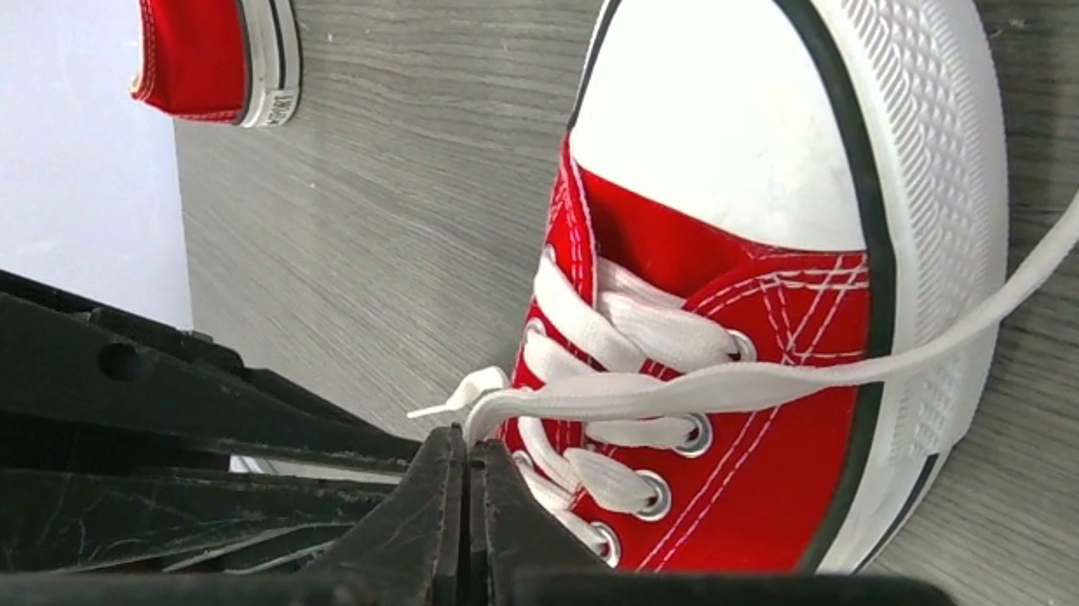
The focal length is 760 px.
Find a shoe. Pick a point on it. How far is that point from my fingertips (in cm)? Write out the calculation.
Where the fingertips would meet: pixel (467, 450), depth ≈ 14.9 cm
Shoe: pixel (220, 32), depth ≈ 33.2 cm
Ahead = object depth - fingertip depth = 33.2 - 14.9 = 18.3 cm
Right of the fingertips ≈ -11.3 cm
Down from the fingertips ≈ -16.4 cm
Total distance = sqrt(ahead^2 + right^2 + down^2) = sqrt(18.3^2 + (-11.3)^2 + (-16.4)^2) = 27.0 cm
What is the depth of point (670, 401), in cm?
13.3
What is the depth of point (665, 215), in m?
0.136
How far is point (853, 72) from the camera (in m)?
0.105
